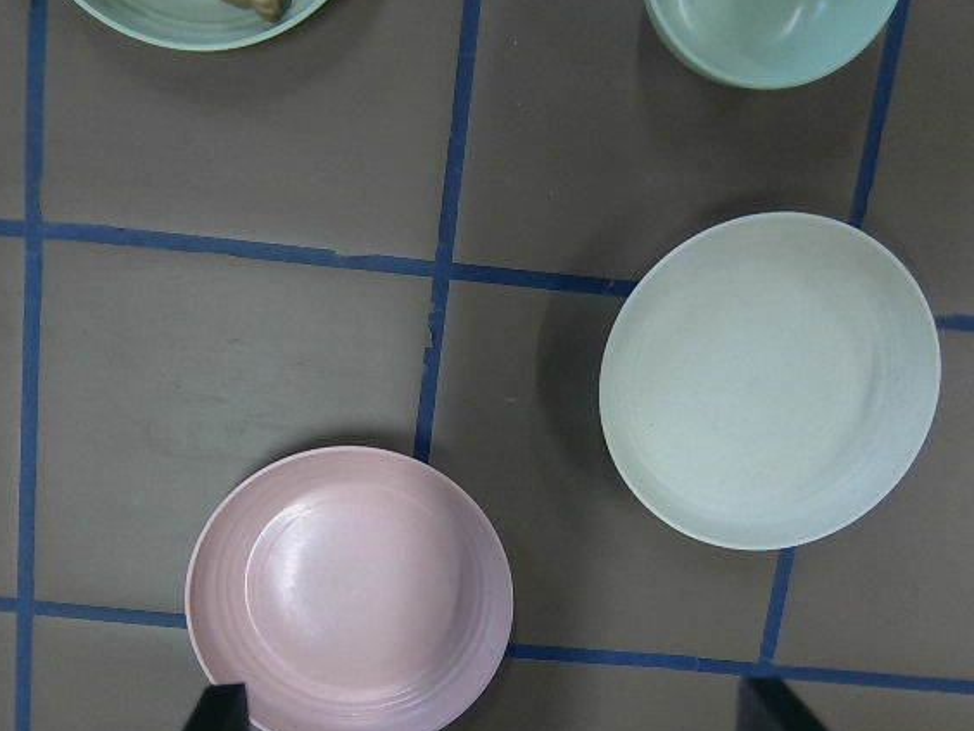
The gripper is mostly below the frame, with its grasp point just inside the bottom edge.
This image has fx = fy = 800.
Find the left/right offset of the pink plate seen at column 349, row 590 relative to the tips of the gripper.
(1) 2.5 in to the right
(2) 2.5 in to the left
Answer:
(2)
Along the tool's pointing axis, how far past the tip is the pink plate?
(1) 5.0 in
(2) 13.7 in
(3) 22.7 in
(4) 8.3 in
Answer:
(2)
